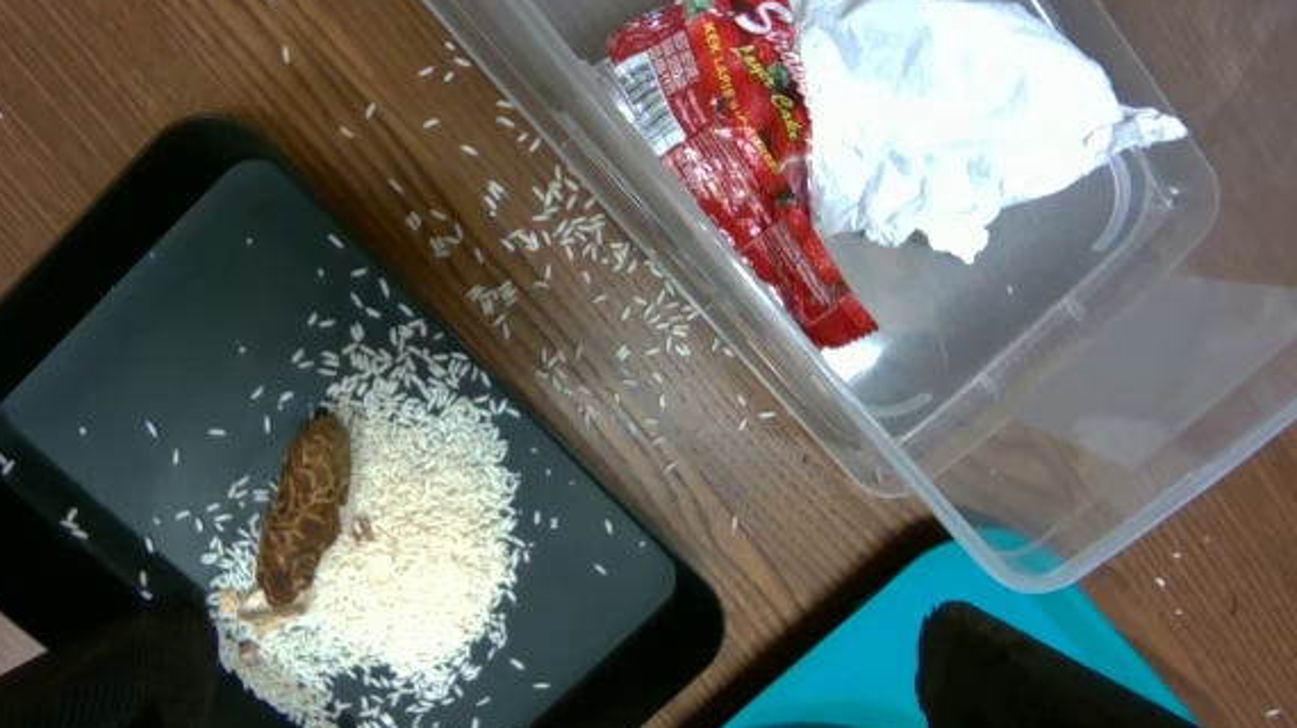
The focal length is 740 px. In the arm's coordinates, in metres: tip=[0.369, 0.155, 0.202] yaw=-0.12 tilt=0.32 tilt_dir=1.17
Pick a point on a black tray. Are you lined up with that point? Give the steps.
Black tray: pixel (117, 344)
Going straight down, the gripper lands at: (521, 376)
Offset right in the image ≈ -0.156 m
Offset up in the image ≈ 0.013 m
Image right, in the arm's axes = (cos(yaw), sin(yaw)) = (cos(-0.12), sin(-0.12)) = (0.993, -0.120)
Image up, in the arm's axes = (-sin(yaw), cos(yaw)) = (0.120, 0.993)
Move = offset right × image right + offset up × image up = -0.156 × (0.993, -0.120) + 0.013 × (0.120, 0.993) = (-0.153, 0.032) m
Target = tip + move = (0.369, 0.155) + (-0.153, 0.032) = (0.216, 0.187) m
Distance to move = √((-0.153)² + 0.032²) = 0.156 m
Lined up (within 0.02 m)? 0.156 ≥ 0.02, so no
